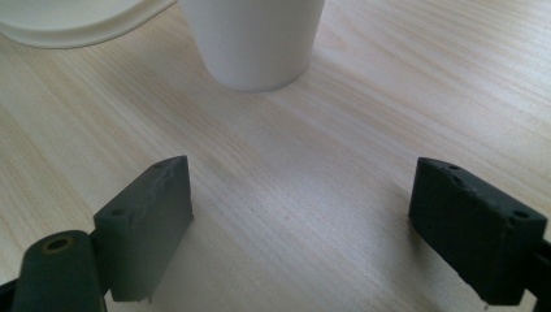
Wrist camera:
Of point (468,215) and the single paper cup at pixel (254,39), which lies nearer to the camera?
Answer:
point (468,215)
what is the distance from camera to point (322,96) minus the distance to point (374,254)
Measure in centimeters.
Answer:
3.5 cm
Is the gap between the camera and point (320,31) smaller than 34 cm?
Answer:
yep
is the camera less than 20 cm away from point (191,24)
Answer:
yep
